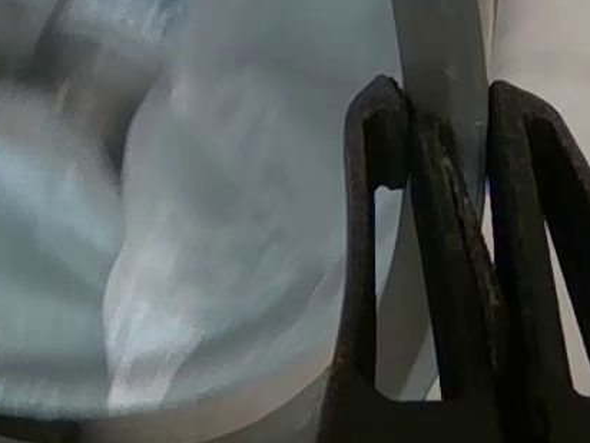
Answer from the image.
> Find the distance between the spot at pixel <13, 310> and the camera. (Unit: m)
Around 0.263m.
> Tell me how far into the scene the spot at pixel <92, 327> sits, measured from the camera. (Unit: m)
Around 0.264m.
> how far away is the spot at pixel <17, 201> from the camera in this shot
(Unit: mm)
Around 259mm.
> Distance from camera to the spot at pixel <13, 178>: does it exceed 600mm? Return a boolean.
False
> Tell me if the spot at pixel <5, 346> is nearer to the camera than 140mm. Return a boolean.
False
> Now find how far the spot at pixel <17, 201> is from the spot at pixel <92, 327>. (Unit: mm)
Around 40mm.
